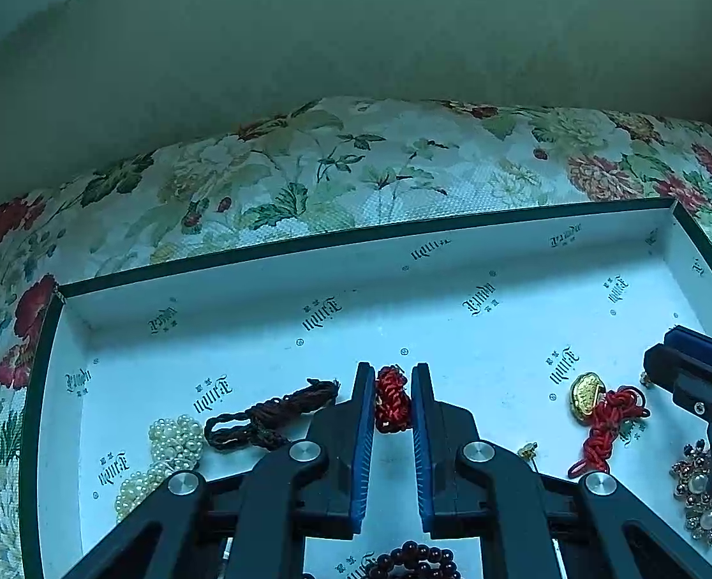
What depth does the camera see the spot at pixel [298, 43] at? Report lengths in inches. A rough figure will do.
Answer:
The camera is separated from the spot at pixel [298, 43] by 12 in.
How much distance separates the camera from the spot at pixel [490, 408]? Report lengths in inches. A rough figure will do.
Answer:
In camera coordinates, the spot at pixel [490, 408] has a depth of 6 in.
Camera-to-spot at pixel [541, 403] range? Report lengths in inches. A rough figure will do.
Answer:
The camera sees the spot at pixel [541, 403] at a depth of 6 in.
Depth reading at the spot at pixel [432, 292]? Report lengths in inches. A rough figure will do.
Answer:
In this image, the depth of the spot at pixel [432, 292] is roughly 7 in.
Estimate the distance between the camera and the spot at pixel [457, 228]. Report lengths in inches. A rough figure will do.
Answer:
In camera coordinates, the spot at pixel [457, 228] has a depth of 6 in.
